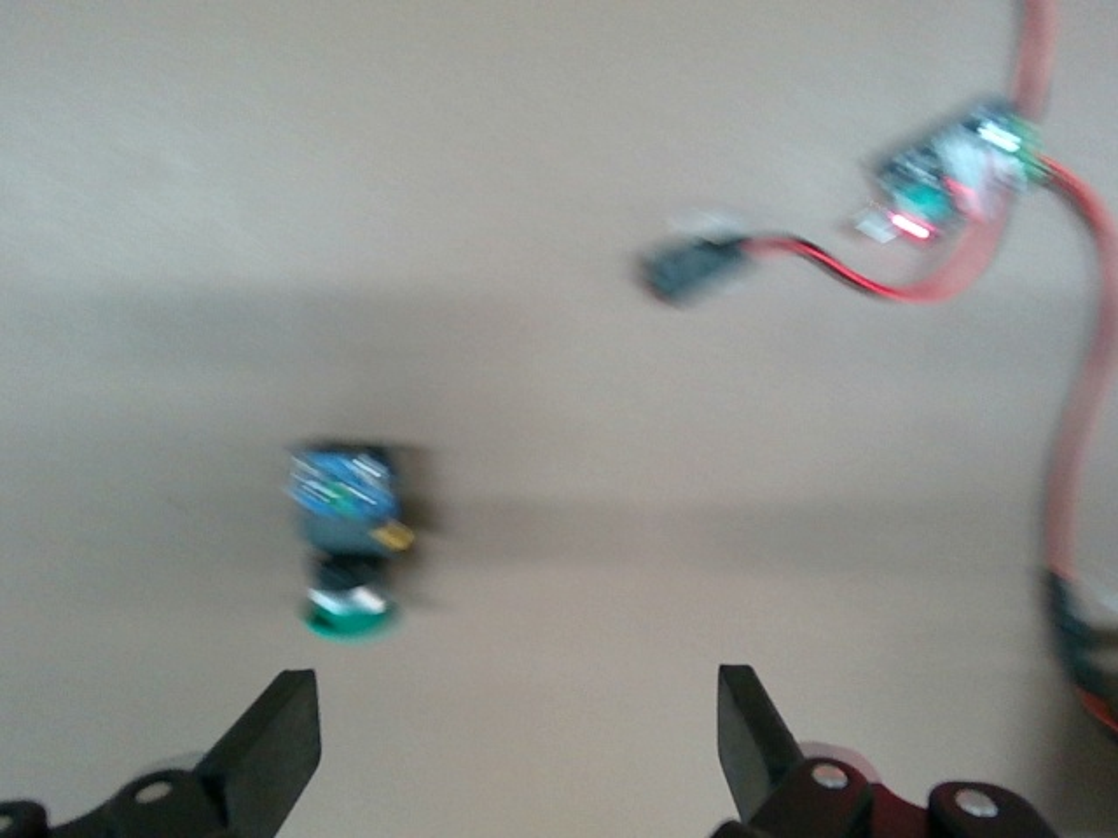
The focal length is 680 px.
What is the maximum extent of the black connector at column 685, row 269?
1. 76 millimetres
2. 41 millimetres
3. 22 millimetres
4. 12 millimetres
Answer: 2
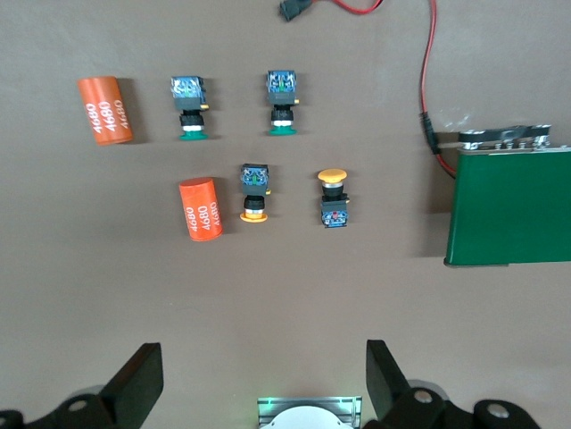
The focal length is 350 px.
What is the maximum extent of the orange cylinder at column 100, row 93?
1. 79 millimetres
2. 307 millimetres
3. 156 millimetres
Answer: 1
